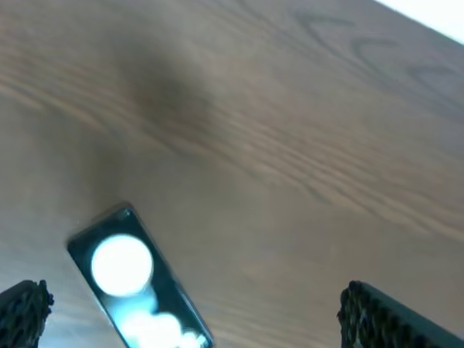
Input: Can you tell how far the phone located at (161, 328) is from the camera?
Output: 32.4 cm.
Input: Left or right: where is the phone relative to the jaws?
Output: Left.
Input: In the camera on the hand, the phone is how much up or down from the gripper center line?
Output: Down: 19.7 cm.
